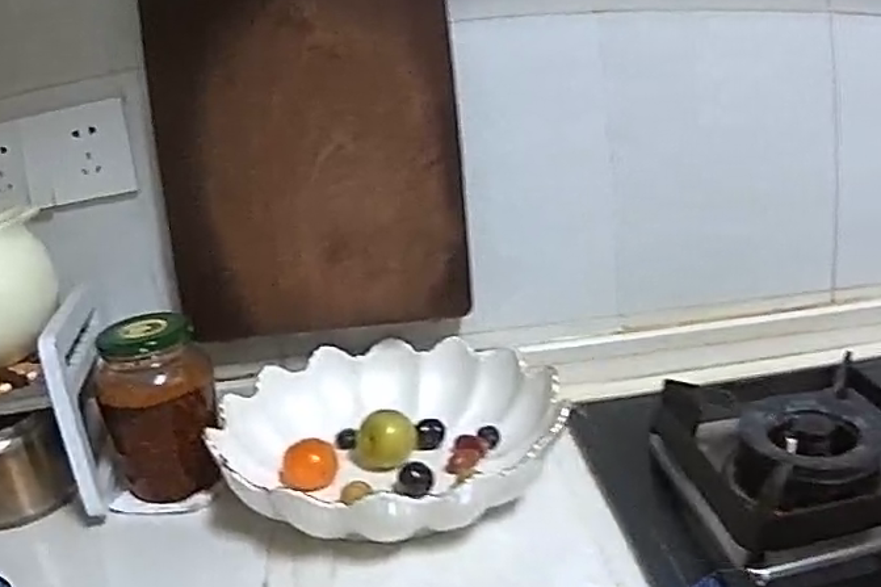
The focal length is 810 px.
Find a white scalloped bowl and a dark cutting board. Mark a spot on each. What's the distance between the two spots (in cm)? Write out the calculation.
White scalloped bowl: at (502, 385), depth ≈ 70.7 cm
Dark cutting board: at (314, 116), depth ≈ 68.0 cm
Offset across the image ≈ 28.6 cm
Depth offset = 70.7 - 68.0 = 2.7 cm
Distance = sqrt(offset across the image^2 + depth offset^2) = sqrt(28.6^2 + 2.7^2) = 28.7 cm
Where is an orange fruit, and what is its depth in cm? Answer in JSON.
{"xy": [307, 458], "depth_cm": 63.9}
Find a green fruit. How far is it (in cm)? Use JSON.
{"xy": [381, 439], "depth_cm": 64.9}
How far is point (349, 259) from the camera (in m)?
0.723
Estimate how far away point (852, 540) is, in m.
0.447
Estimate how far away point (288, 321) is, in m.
0.743
